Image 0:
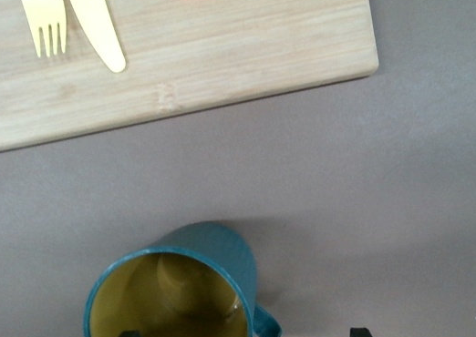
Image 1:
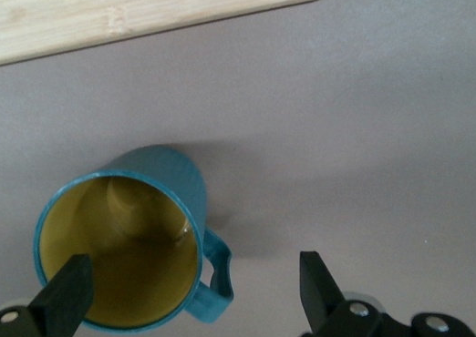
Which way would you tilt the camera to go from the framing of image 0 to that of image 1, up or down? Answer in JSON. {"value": "down"}
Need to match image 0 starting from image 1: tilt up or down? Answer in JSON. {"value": "up"}
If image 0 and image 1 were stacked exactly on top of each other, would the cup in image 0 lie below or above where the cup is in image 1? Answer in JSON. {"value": "below"}
